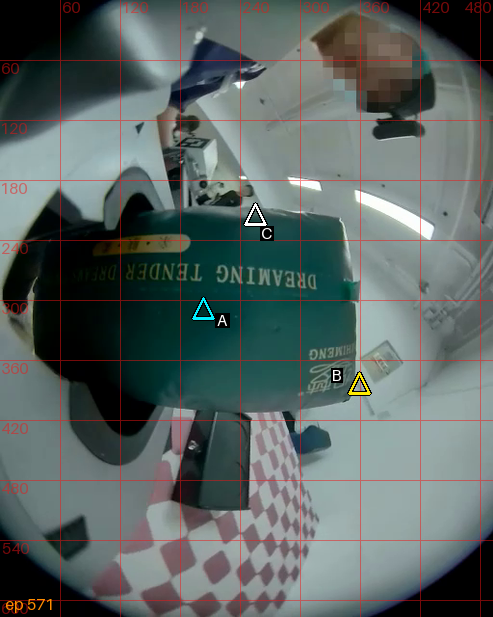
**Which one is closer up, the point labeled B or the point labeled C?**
The point labeled C

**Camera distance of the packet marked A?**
Approximately 56 millimeters

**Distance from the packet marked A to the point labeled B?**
Approximately 2659 millimeters

